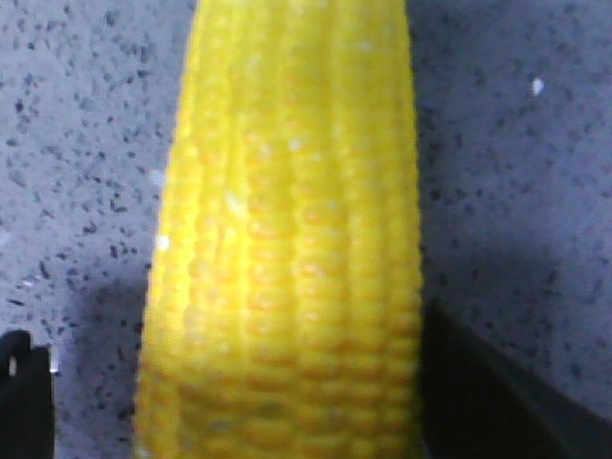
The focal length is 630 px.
how much do we shift the wrist sideways to center the fingers on the corn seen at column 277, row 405
In millimetres, please. 6 mm to the right.
